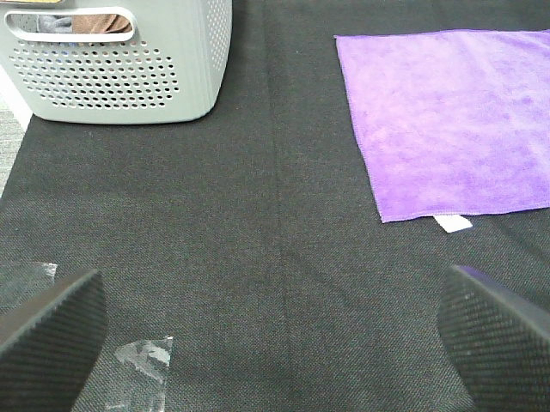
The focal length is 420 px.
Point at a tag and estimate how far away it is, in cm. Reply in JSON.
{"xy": [451, 222], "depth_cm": 43.3}
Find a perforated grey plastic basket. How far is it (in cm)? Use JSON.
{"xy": [155, 73], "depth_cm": 46.1}
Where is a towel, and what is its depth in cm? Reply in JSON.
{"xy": [449, 106], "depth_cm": 53.9}
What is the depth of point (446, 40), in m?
0.627
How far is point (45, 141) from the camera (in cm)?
51.4
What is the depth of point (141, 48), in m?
0.435
